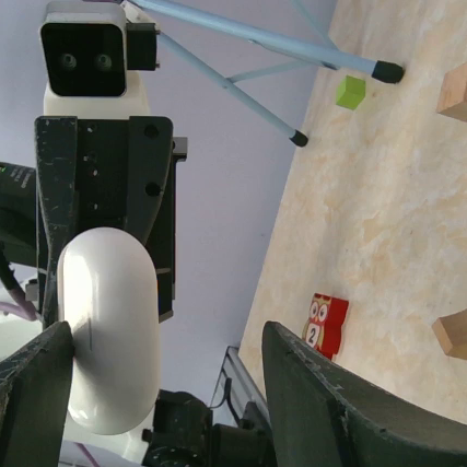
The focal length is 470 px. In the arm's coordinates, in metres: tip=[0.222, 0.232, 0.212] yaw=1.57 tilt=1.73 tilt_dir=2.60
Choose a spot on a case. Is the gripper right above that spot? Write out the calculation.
Case: pixel (109, 328)
Going straight down, the gripper lands at: (170, 330)
Gap right in the picture ≈ -0.001 m
Gap up in the picture ≈ -0.009 m
Picture right, in the arm's axes = (cos(yaw), sin(yaw)) = (cos(1.57), sin(1.57)) = (0.001, 1.000)
Picture up, in the arm's axes = (-sin(yaw), cos(yaw)) = (-1.000, 0.001)
Move = gap right × picture right + gap up × picture up = -0.001 × (0.001, 1.000) + (-0.009) × (-1.000, 0.001) = (0.009, -0.001) m
New position = tip + move = (0.222, 0.232) + (0.009, -0.001) = (0.231, 0.231) m
Distance to move = √(0.009² + (-0.001)²) = 0.009 m
Lined up (within 0.02 m)? 0.009 < 0.02, so yes
